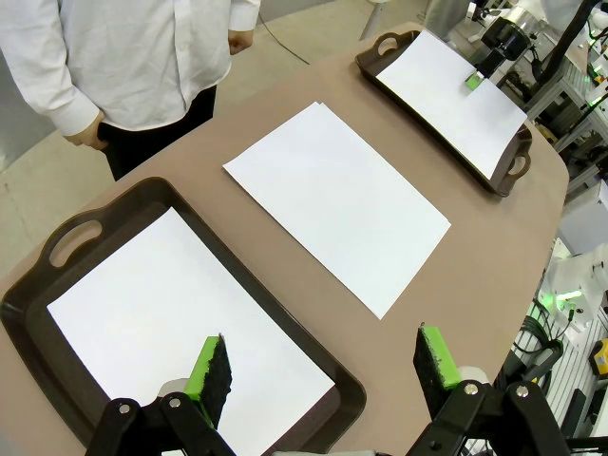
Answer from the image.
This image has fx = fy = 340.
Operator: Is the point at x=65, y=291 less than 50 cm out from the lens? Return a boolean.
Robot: True
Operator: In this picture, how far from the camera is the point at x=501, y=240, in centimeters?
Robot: 55.1 cm.
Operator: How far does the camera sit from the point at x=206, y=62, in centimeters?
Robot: 58.5 cm.
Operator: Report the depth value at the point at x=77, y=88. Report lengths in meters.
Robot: 0.465 m.
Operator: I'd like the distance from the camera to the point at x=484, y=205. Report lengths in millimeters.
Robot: 571 mm.
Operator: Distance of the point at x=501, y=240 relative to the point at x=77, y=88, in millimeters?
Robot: 795 mm.
